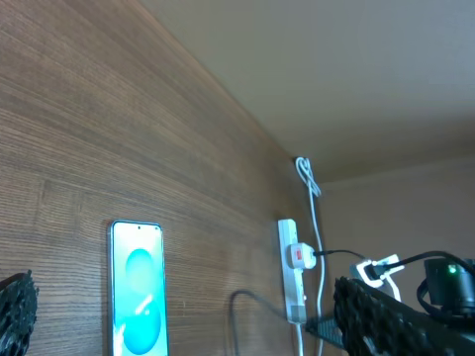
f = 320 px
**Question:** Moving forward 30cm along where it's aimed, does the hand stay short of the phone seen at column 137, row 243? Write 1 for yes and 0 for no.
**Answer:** 0

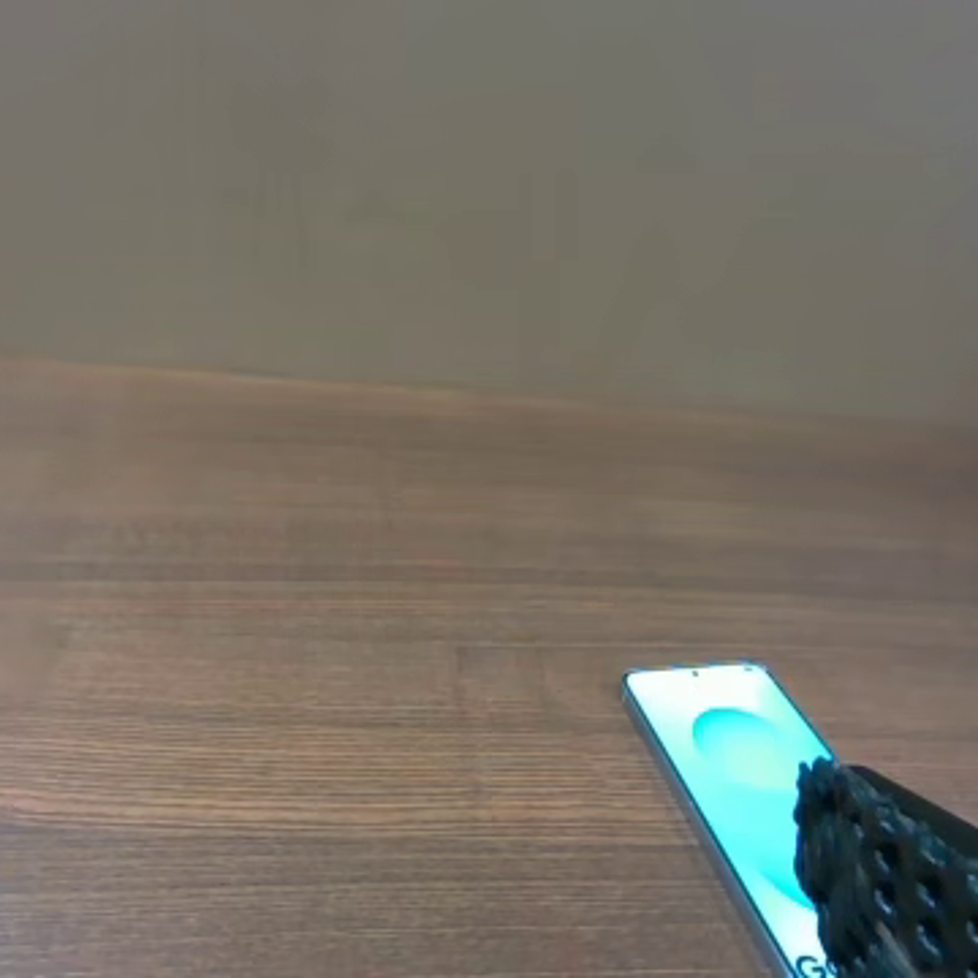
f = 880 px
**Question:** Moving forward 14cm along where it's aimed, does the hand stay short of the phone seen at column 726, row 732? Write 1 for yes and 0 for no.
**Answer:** 1

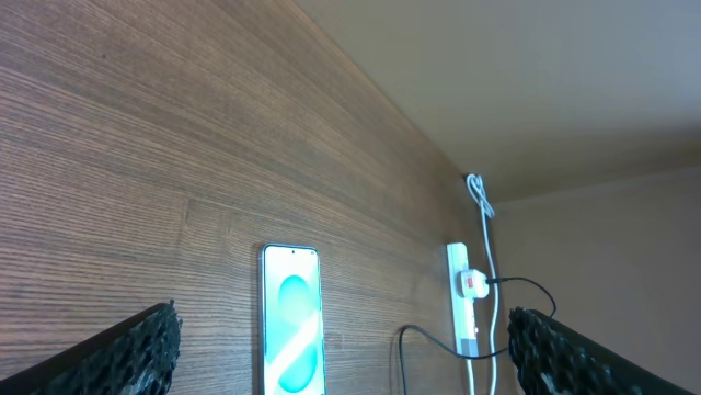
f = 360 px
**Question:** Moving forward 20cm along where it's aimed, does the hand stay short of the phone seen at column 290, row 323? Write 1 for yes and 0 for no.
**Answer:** 0

